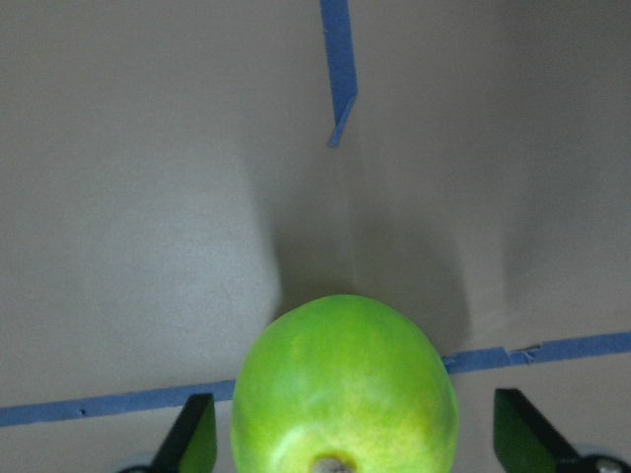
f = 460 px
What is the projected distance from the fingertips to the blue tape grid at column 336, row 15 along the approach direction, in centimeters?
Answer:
Approximately 1.9 centimeters.
